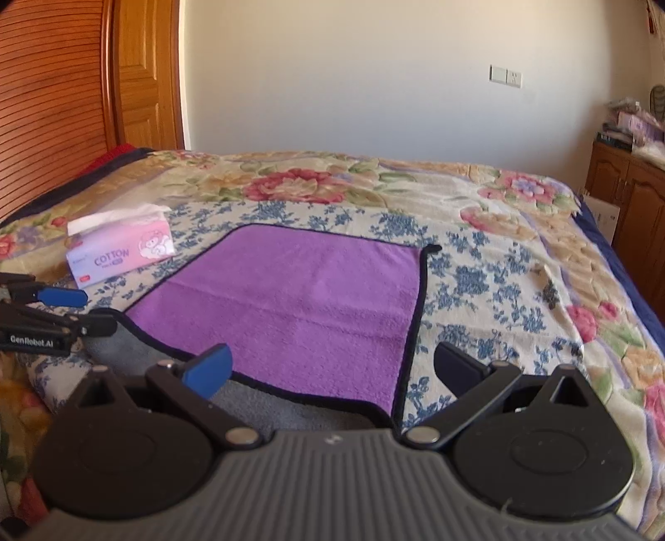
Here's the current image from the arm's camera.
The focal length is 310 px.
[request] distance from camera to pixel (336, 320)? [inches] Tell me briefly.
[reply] The distance between the lens and pixel (336, 320) is 10.8 inches.
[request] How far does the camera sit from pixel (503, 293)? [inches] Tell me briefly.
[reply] Along the camera's viewing axis, pixel (503, 293) is 12.7 inches out.
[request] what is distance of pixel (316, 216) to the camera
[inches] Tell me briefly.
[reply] The depth of pixel (316, 216) is 19.6 inches.
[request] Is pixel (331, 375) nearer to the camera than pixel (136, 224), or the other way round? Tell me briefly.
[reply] Out of pixel (136, 224) and pixel (331, 375), closest to the camera is pixel (331, 375).
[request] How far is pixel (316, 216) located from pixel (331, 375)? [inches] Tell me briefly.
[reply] In the real scene, pixel (316, 216) and pixel (331, 375) are separated by 12.8 inches, point to point.
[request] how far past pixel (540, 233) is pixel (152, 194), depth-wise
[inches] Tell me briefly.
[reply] Along the optical axis, pixel (152, 194) is offset behind pixel (540, 233) by 6.0 inches.
